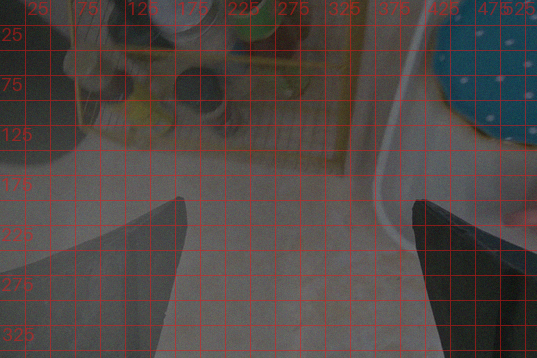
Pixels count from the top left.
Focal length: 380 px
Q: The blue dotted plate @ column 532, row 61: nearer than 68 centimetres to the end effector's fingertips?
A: yes
